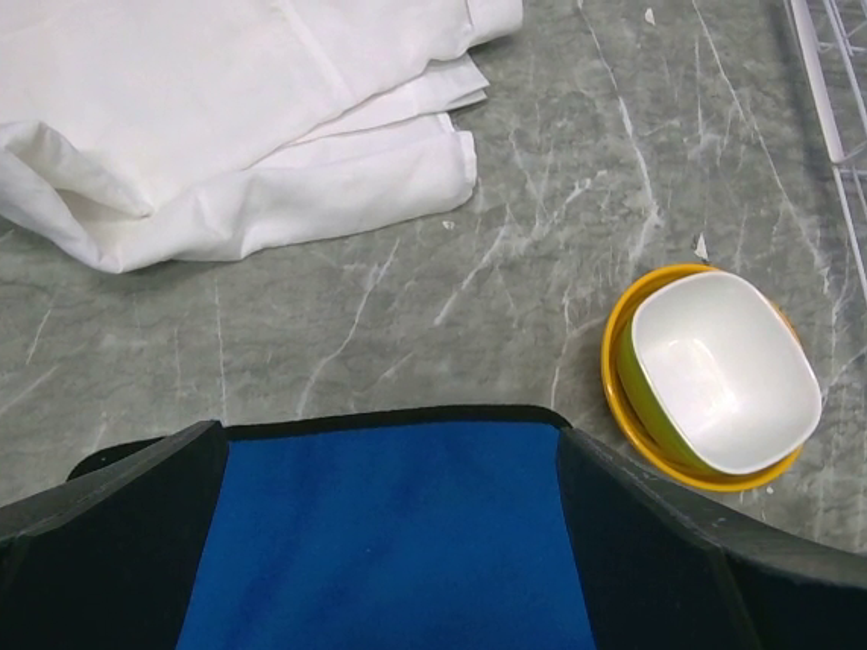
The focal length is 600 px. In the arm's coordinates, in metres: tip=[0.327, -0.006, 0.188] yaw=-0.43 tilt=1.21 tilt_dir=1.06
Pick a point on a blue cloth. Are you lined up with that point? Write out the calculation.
Blue cloth: at (386, 583)
Spot straight below the gripper: (341, 502)
Gap right in the image ≈ 0.025 m
Gap up in the image ≈ -0.040 m
Image right, in the arm's axes = (cos(yaw), sin(yaw)) = (cos(-0.43), sin(-0.43)) = (0.909, -0.417)
Image up, in the arm's axes = (-sin(yaw), cos(yaw)) = (0.417, 0.909)
Move = gap right × image right + gap up × image up = 0.025 × (0.909, -0.417) + (-0.040) × (0.417, 0.909) = (0.006, -0.047) m
Goal = tip + move = (0.327, -0.006) + (0.006, -0.047) = (0.333, -0.053) m
Distance to move = √(0.006² + (-0.047)²) = 0.047 m
Lined up (within 0.02 m)? 0.047 ≥ 0.02, so no
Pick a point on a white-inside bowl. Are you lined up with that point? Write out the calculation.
White-inside bowl: at (729, 375)
Spot straight below the gripper: (341, 502)
Gap right in the image ≈ 0.220 m
Gap up in the image ≈ 0.076 m
Image right, in the arm's axes = (cos(yaw), sin(yaw)) = (cos(-0.43), sin(-0.43)) = (0.909, -0.417)
Image up, in the arm's axes = (-sin(yaw), cos(yaw)) = (0.417, 0.909)
Move = gap right × image right + gap up × image up = 0.220 × (0.909, -0.417) + 0.076 × (0.417, 0.909) = (0.232, -0.023) m
Goal = tip + move = (0.327, -0.006) + (0.232, -0.023) = (0.559, -0.029) m
Distance to move = √(0.232² + (-0.023)²) = 0.233 m
Lined up (within 0.02 m)? 0.233 ≥ 0.02, so no
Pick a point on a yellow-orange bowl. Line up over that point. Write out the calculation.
Yellow-orange bowl: at (712, 482)
Spot straight below the gripper: (341, 502)
Gap right in the image ≈ 0.185 m
Gap up in the image ≈ 0.010 m
Image right, in the arm's axes = (cos(yaw), sin(yaw)) = (cos(-0.43), sin(-0.43)) = (0.909, -0.417)
Image up, in the arm's axes = (-sin(yaw), cos(yaw)) = (0.417, 0.909)
Move = gap right × image right + gap up × image up = 0.185 × (0.909, -0.417) + 0.010 × (0.417, 0.909) = (0.172, -0.068) m
Goal = tip + move = (0.327, -0.006) + (0.172, -0.068) = (0.499, -0.074) m
Distance to move = √(0.172² + (-0.068)²) = 0.185 m
Lined up before moving (within 0.02 m)? 0.185 ≥ 0.02, so no
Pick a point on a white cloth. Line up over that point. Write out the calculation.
White cloth: at (122, 128)
Spot straight below the gripper: (341, 502)
Gap right in the image ≈ -0.133 m
Gap up in the image ≈ 0.199 m
Image right, in the arm's axes = (cos(yaw), sin(yaw)) = (cos(-0.43), sin(-0.43)) = (0.909, -0.417)
Image up, in the arm's axes = (-sin(yaw), cos(yaw)) = (0.417, 0.909)
Move = gap right × image right + gap up × image up = -0.133 × (0.909, -0.417) + 0.199 × (0.417, 0.909) = (-0.038, 0.236) m
Goal = tip + move = (0.327, -0.006) + (-0.038, 0.236) = (0.289, 0.230) m
Distance to move = √((-0.038)² + 0.236²) = 0.239 m
Lined up before moving (within 0.02 m)? 0.239 ≥ 0.02, so no
